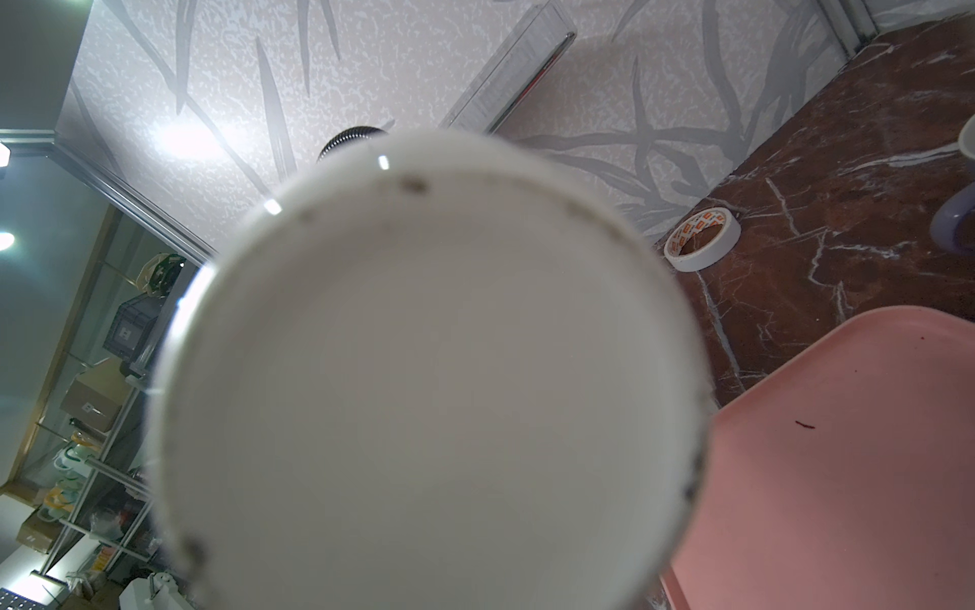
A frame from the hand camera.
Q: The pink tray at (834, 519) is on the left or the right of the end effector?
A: right
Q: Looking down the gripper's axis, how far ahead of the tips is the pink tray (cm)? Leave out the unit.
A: 8.1
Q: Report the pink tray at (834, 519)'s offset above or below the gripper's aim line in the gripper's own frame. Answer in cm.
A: down 13.4
